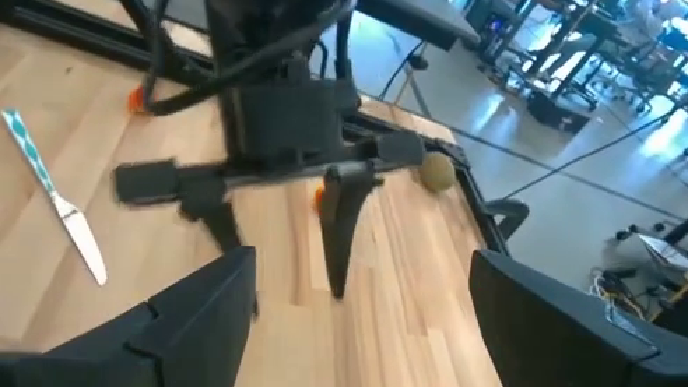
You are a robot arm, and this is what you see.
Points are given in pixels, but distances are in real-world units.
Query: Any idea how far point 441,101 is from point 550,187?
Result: 1.06 meters
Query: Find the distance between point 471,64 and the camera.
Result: 4.82 meters
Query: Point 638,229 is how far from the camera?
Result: 3.23 meters
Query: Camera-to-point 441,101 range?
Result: 3.65 meters
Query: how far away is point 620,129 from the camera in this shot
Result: 5.07 meters
